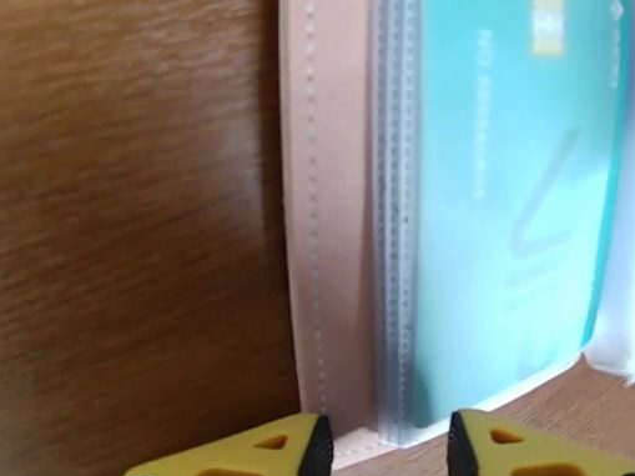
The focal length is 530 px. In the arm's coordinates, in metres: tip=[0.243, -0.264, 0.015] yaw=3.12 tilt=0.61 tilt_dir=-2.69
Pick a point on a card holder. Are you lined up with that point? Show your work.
Card holder: pixel (323, 145)
Going straight down, the gripper lands at: (407, 420)
Error right in the image ≈ -0.013 m
Error up in the image ≈ 0.053 m
Image right, in the arm's axes = (cos(yaw), sin(yaw)) = (cos(3.12), sin(3.12)) = (-1.000, 0.022)
Image up, in the arm's axes = (-sin(yaw), cos(yaw)) = (-0.022, -1.000)
Move = error right × image right + error up × image up = -0.013 × (-1.000, 0.022) + 0.053 × (-0.022, -1.000) = (0.012, -0.053) m
Goal = tip + move = (0.243, -0.264) + (0.012, -0.053) = (0.255, -0.317) m
Length of the move = √(0.012² + (-0.053)²) = 0.054 m
Lined up (within 0.02 m)? 0.054 ≥ 0.02, so no
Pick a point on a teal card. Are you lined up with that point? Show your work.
Teal card: pixel (518, 183)
Going straight down, the gripper lands at: (407, 420)
Error right in the image ≈ 0.022 m
Error up in the image ≈ 0.043 m
Image right, in the arm's axes = (cos(yaw), sin(yaw)) = (cos(3.12), sin(3.12)) = (-1.000, 0.022)
Image up, in the arm's axes = (-sin(yaw), cos(yaw)) = (-0.022, -1.000)
Move = error right × image right + error up × image up = 0.022 × (-1.000, 0.022) + 0.043 × (-0.022, -1.000) = (-0.023, -0.043) m
Goal = tip + move = (0.243, -0.264) + (-0.023, -0.043) = (0.220, -0.307) m
Length of the move = √((-0.023)² + (-0.043)²) = 0.049 m
Lined up (within 0.02 m)? 0.049 ≥ 0.02, so no
